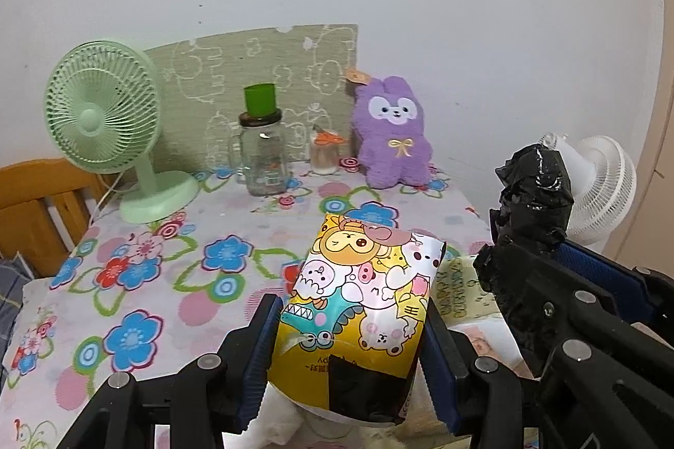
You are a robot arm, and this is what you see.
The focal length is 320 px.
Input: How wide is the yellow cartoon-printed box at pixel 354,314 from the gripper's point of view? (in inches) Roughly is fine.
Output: 2 in
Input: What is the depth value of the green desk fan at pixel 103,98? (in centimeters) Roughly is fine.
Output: 31 cm
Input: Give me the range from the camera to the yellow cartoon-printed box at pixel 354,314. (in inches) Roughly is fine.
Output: 4 in
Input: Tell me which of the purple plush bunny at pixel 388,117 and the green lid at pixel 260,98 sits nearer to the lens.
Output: the green lid
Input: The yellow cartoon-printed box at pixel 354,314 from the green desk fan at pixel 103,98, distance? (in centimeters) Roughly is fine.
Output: 44 cm
